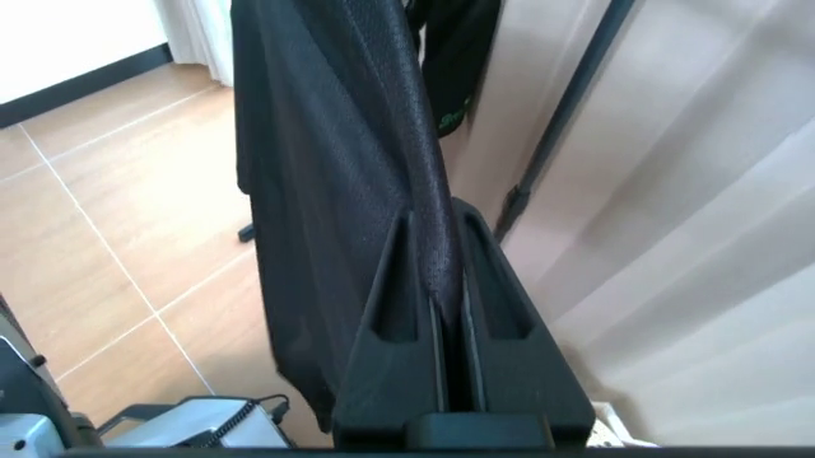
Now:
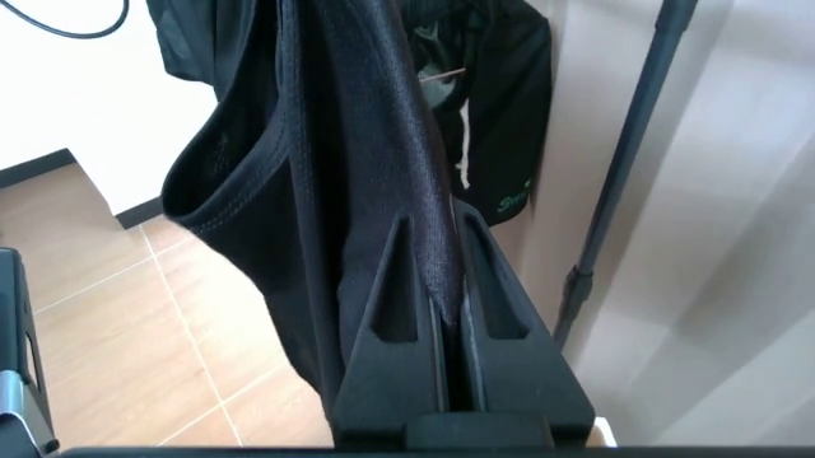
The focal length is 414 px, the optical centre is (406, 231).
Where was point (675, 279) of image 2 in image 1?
[587, 194]
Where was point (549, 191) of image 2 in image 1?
[487, 109]
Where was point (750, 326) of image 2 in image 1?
[638, 232]
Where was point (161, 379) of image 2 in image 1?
[82, 294]
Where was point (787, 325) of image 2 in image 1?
[664, 231]
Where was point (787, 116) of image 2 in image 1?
[697, 60]
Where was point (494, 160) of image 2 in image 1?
[442, 78]
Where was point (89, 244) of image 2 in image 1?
out of view
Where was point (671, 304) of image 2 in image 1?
[581, 215]
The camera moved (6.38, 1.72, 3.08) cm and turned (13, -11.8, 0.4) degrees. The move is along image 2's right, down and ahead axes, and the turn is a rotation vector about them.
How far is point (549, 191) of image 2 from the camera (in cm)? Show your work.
Same point in image 1: (487, 109)
Lens distortion: small
With the camera's turn undone = (487, 109) rotated by (-13, 11.8, -0.4) degrees = (575, 201)
Disparity in x = 575 - 549 = 26 px
Pixels from centre = 575 - 406 = 169 px
Depth = (focal length · move right - pixels from centre · move ahead) / disparity = (414 · 6.38 - 169 · 3.08) / 26 = (2641.32 - 520.52) / 26 = 2120.8 / 26 = 81.6 cm
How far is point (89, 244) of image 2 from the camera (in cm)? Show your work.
Same point in image 1: out of view, so can't triangulate
Estimated depth ≈ 164.7 cm
